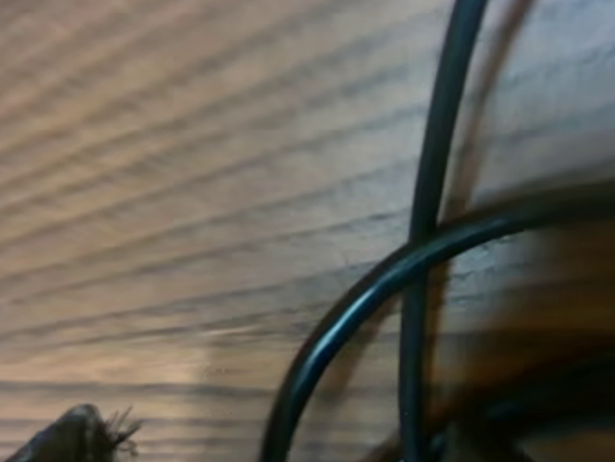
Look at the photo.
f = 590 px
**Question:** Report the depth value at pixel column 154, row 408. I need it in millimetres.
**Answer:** ~134 millimetres.

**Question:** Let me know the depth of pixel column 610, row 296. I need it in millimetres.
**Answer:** ~98 millimetres.

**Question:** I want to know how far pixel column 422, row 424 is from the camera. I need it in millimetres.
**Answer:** ~110 millimetres.

